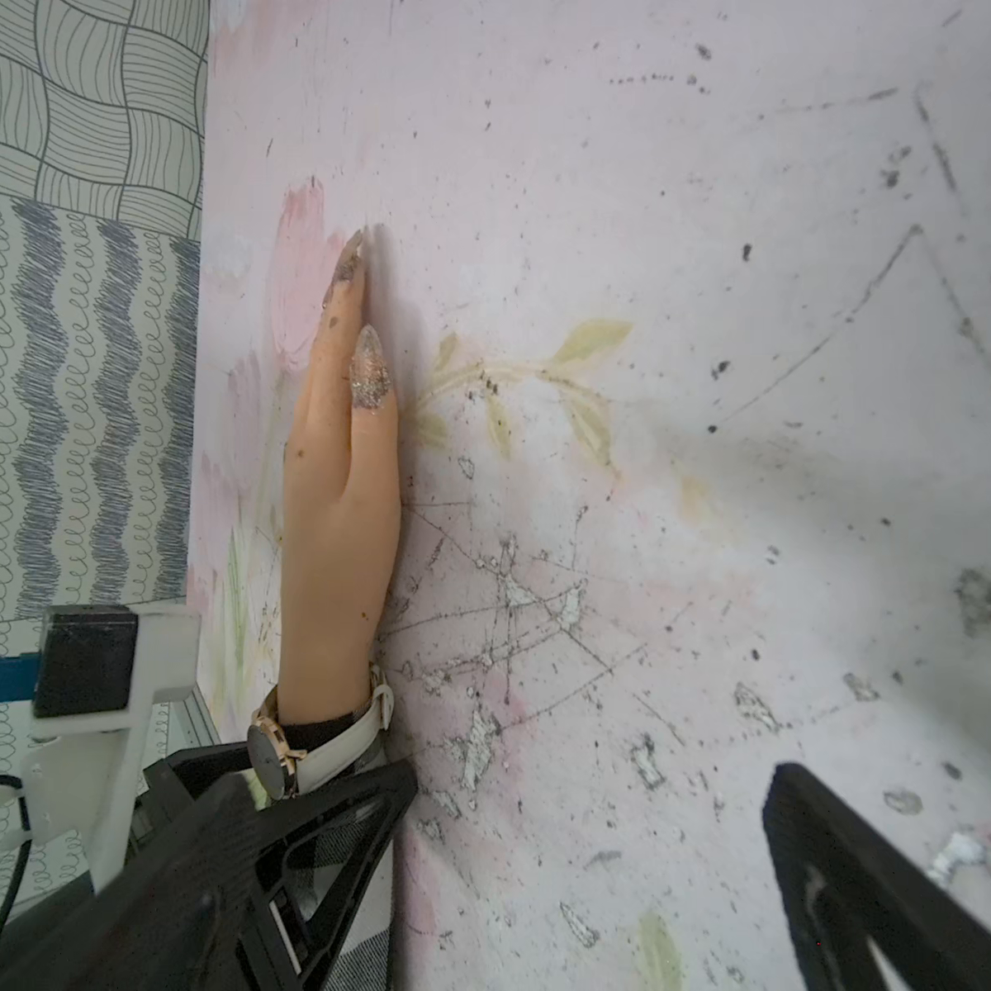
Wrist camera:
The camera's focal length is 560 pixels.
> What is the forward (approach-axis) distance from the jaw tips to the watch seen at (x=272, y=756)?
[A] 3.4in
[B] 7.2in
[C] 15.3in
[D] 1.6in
[A] 3.4in
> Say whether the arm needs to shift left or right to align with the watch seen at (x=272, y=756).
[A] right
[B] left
[B] left
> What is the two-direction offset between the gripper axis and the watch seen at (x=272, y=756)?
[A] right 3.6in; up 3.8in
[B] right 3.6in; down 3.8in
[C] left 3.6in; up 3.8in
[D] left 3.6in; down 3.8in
[D] left 3.6in; down 3.8in
